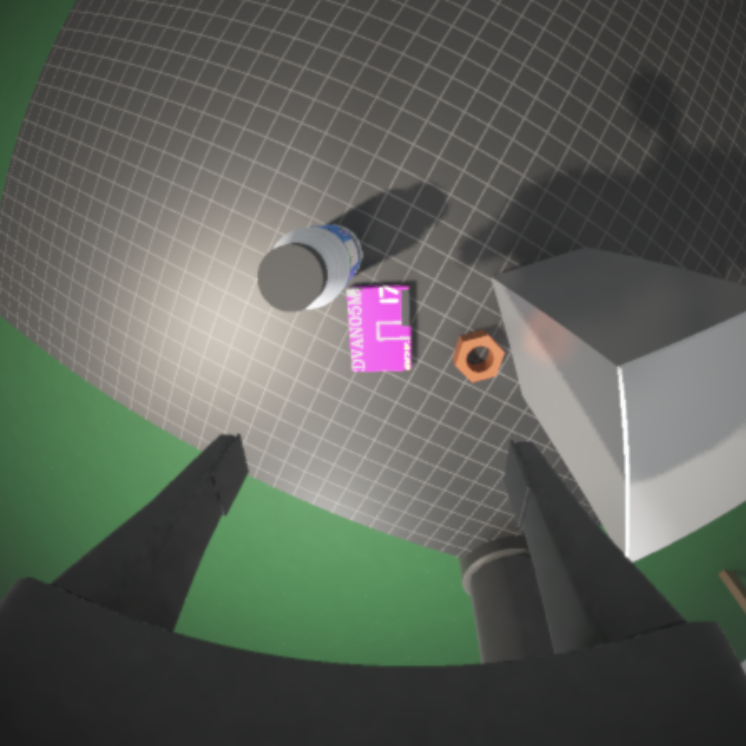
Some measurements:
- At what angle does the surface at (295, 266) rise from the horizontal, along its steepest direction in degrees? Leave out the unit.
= 0
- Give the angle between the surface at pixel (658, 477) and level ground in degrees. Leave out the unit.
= 0
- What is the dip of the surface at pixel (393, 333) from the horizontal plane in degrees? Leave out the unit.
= 0
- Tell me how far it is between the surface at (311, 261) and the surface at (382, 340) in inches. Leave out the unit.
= 5
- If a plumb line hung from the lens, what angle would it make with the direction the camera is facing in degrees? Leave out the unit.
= 22
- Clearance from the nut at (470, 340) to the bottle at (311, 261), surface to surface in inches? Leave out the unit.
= 4
